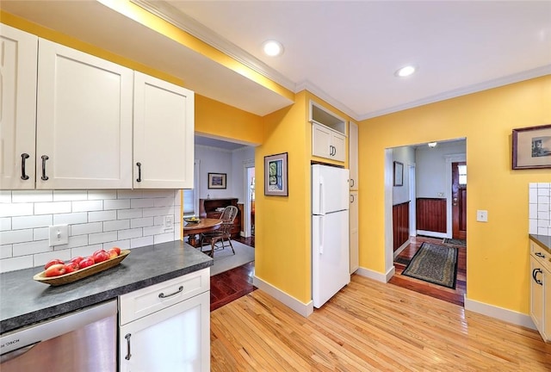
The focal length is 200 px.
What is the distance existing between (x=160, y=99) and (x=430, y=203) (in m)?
6.30

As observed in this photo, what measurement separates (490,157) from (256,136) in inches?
102

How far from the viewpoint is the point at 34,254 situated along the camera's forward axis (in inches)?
44.9

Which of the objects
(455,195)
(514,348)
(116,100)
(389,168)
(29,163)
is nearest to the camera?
(29,163)

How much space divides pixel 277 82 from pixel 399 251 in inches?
159

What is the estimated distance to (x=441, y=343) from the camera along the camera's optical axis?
1.74 metres

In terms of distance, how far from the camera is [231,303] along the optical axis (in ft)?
7.70

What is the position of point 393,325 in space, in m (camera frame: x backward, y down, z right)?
(-1.95, 1.38, 1.16)

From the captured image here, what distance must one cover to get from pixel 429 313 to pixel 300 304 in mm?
1378

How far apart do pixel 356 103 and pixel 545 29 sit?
58.2 inches

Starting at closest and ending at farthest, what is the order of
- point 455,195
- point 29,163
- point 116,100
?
point 29,163 → point 116,100 → point 455,195

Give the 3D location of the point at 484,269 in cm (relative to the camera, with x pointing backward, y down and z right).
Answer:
(-211, 88, 222)

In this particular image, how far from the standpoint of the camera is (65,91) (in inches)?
40.7

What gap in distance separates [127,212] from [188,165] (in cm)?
56

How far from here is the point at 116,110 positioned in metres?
1.18

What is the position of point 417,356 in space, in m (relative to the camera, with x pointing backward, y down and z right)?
(-1.60, 1.38, 1.15)

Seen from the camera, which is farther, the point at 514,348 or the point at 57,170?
the point at 514,348

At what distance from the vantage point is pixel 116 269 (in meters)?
1.12

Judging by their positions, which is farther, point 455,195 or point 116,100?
point 455,195

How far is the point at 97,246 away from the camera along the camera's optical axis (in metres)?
1.34

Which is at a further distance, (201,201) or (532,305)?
(201,201)

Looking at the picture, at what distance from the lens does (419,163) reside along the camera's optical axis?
541cm

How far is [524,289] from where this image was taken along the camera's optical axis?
1920mm
